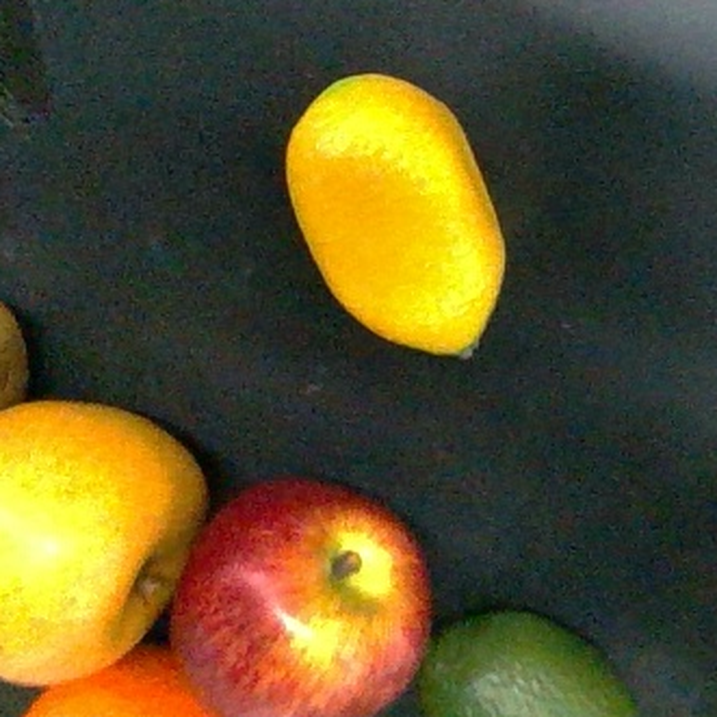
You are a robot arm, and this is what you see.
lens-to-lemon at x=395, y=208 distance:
8 inches
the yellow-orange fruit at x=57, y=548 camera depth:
9 inches
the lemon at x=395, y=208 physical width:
2 inches
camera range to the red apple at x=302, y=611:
9 inches
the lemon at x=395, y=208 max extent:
3 inches
